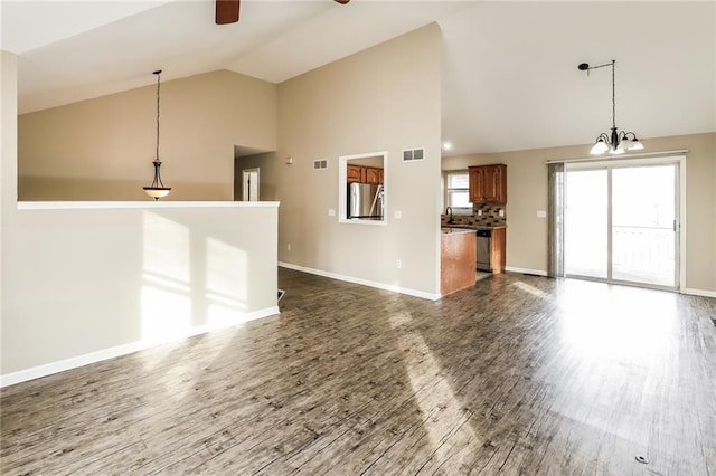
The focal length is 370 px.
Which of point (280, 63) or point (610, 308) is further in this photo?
point (280, 63)

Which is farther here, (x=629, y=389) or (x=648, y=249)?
(x=648, y=249)

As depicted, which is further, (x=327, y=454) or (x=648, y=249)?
(x=648, y=249)

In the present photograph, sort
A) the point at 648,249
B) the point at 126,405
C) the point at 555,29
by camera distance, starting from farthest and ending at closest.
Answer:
the point at 648,249 > the point at 555,29 > the point at 126,405

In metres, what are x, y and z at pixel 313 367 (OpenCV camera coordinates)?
(-0.37, 1.08, 3.08)

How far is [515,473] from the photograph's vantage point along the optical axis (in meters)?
1.85

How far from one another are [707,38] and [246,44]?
17.9 ft

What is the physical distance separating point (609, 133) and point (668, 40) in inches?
81.0

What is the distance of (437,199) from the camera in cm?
514

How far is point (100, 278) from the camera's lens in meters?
3.18

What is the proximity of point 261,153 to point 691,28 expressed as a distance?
23.5 ft

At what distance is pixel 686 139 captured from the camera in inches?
224

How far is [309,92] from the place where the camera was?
6973 millimetres

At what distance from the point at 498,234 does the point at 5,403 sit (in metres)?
7.45

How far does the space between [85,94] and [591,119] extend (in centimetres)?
736

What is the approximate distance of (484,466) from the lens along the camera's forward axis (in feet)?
6.23

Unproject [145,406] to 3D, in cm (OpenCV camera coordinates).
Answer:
(-142, 112, 246)

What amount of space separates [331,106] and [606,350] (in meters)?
5.40

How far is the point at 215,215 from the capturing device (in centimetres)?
391

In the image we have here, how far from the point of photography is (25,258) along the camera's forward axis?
2.82 meters

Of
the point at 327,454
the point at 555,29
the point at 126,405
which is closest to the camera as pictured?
the point at 327,454

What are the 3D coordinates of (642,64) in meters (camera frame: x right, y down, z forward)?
(3.53, -2.16, 4.57)

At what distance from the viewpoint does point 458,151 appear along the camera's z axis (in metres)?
8.08
